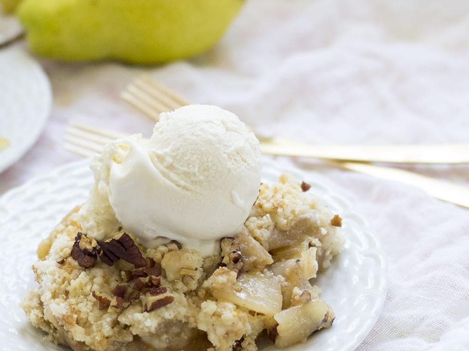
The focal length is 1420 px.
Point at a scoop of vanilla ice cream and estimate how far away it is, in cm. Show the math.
Position in the image: (178, 180)
Endpoints: (82, 216), (259, 151)
Apparent size = √((259 − 82)² + (216 − 151)²) = 189 px
Real size ≈ 7.7 cm
Distance from the camera = focal length × real size ÷ apparent size = 1420 × 7.7 ÷ 189 = 57.9 cm
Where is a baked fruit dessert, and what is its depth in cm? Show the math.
Position in the image: (187, 254)
Endpoints: (26, 296), (340, 218)
Apparent size = √((340 − 26)² + (296 − 218)²) = 324 px
Real size ≈ 13.1 cm
Distance from the camera = focal length × real size ÷ apparent size = 1420 × 13.1 ÷ 324 = 57.4 cm
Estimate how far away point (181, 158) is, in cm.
57.6
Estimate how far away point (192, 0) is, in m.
0.790
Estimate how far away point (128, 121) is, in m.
0.768
